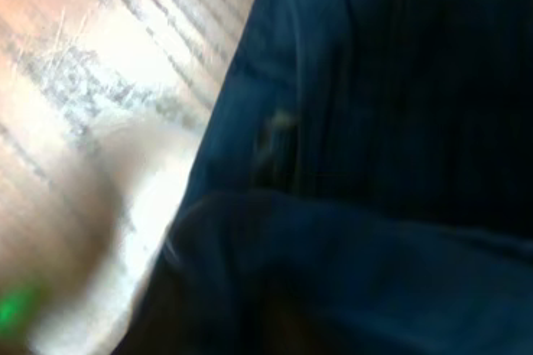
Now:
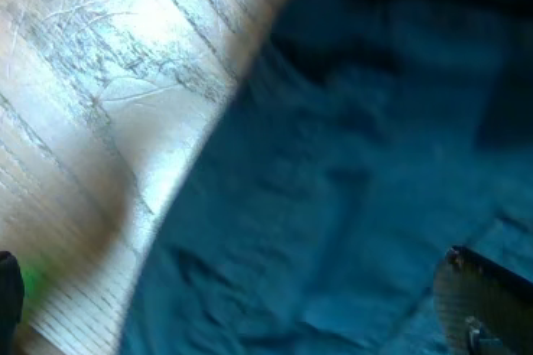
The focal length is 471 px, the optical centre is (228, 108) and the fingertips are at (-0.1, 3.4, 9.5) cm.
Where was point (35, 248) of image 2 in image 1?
[29, 267]
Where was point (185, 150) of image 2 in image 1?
[166, 172]
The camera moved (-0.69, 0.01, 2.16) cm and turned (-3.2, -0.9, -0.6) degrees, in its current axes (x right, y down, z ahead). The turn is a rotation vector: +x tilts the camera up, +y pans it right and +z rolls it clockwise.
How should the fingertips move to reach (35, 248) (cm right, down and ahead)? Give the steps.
In image 1: (29, 267)
Lens distortion: small
With the camera's turn undone = (29, 267) rotated by (3.2, 0.9, 0.6) degrees = (39, 235)
Parallax in y = 235 - 248 = -13 px
Pixels from centre = 235 - 108 = 127 px
Depth = (focal length × move down - pixels from centre × move ahead) / parallax = (471 × 0.01 - 127 × 2.16) / (-13) = (4.71 - 274.32) / (-13) = -269.61 / (-13) = 20.7 cm
Right of the camera = (x - centre x) × depth / focal length = (35 - 228) × 20.7 / 471 = -8.5 cm
Down from the camera = (y - centre y) × depth / focal length = (248 - 108) × 20.7 / 471 = 6.2 cm
From the fingertips = (right, down, depth) - fingertips = (-8.5, 6.2, 20.7) - (-0.1, 3.4, 9.5) = (-8.4, 2.8, 11.2) cm
Between the fingers? no
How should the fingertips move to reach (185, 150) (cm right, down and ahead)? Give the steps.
In image 1: (166, 172)
Lens distortion: small
With the camera's turn undone = (166, 172) rotated by (3.2, 0.9, 0.6) degrees = (173, 145)
Parallax in x = 173 - 185 = -12 px
Pixels from centre = 173 - 228 = -55 px
Depth = (focal length × move right - pixels from centre × move ahead) / parallax = (471 × (-0.69) - (-55) × 2.16) / (-12) = (-324.99 - (-118.8)) / (-12) = -206.19 / (-12) = 17.2 cm
Right of the camera = (x - centre x) × depth / focal length = (185 - 228) × 17.2 / 471 = -1.6 cm
Down from the camera = (y - centre y) × depth / focal length = (150 - 108) × 17.2 / 471 = 1.5 cm
From the fingertips = (right, down, depth) - fingertips = (-1.6, 1.5, 17.2) - (-0.1, 3.4, 9.5) = (-1.5, -1.9, 7.7) cm
Between the fingers? no
